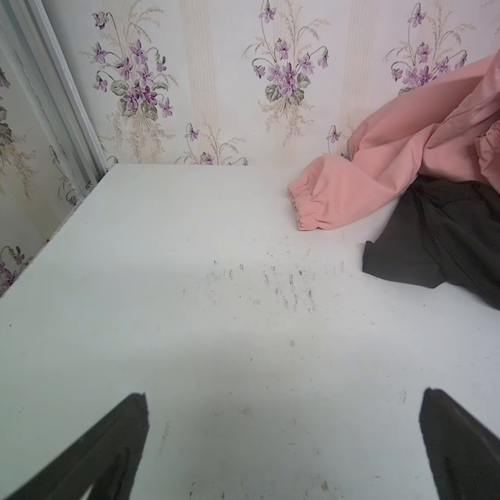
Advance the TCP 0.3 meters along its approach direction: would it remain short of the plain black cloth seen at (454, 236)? Nope
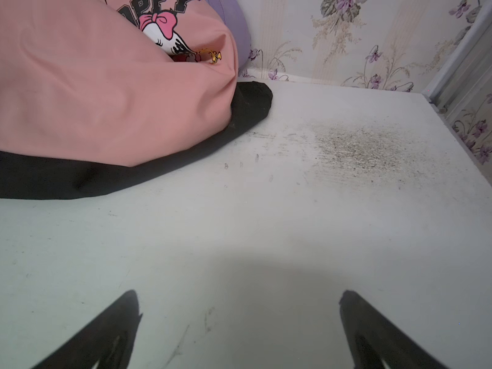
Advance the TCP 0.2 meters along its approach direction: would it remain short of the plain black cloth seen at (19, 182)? Nope
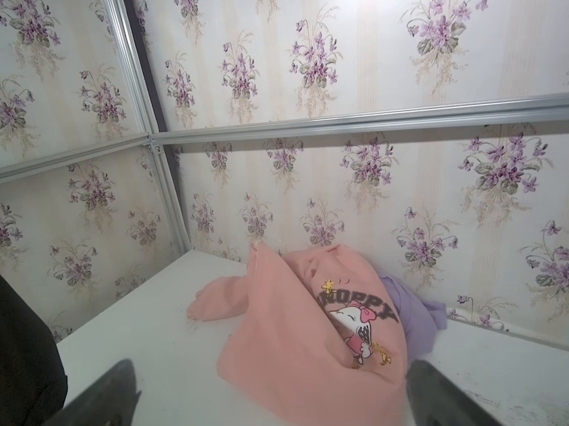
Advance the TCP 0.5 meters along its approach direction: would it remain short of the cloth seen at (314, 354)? Nope
